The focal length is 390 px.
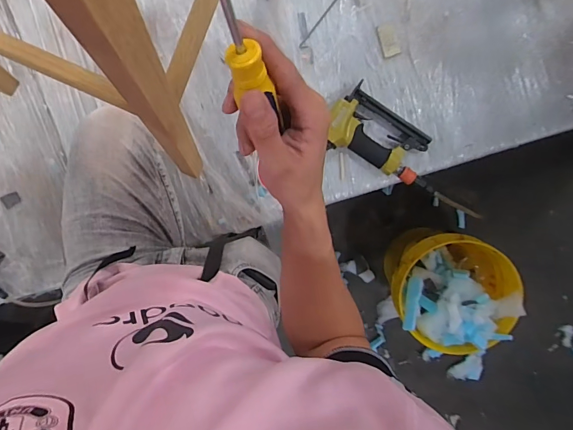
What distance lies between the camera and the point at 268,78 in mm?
265

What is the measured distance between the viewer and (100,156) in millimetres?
624

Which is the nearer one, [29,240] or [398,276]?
[29,240]

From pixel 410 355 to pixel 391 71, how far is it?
1093mm

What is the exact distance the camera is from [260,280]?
61.1cm

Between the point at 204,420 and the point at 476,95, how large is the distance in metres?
0.753

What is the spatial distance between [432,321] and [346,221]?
0.442 metres

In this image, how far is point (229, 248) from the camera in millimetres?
661

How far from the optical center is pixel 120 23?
0.268m

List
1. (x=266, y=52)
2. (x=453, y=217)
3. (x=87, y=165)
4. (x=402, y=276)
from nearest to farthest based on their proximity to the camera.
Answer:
(x=266, y=52), (x=87, y=165), (x=402, y=276), (x=453, y=217)

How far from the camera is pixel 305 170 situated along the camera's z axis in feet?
0.982

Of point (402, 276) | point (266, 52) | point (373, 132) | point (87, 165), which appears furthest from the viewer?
point (402, 276)

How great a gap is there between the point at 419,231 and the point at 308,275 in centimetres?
100.0

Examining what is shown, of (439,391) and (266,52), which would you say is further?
(439,391)

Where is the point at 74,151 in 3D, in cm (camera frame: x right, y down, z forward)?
(-36.0, -10.7, 64.2)

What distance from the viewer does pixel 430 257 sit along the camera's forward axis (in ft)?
3.780

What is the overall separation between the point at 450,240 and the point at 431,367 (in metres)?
0.616

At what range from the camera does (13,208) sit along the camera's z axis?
2.656 feet

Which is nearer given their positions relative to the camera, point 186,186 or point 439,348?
point 186,186

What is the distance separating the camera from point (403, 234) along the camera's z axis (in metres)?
1.355

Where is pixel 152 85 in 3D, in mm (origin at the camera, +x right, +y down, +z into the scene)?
(-124, -119, 353)

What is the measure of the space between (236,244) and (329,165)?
246 millimetres

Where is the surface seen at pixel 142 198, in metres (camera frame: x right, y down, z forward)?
(-0.243, -0.027, 0.642)
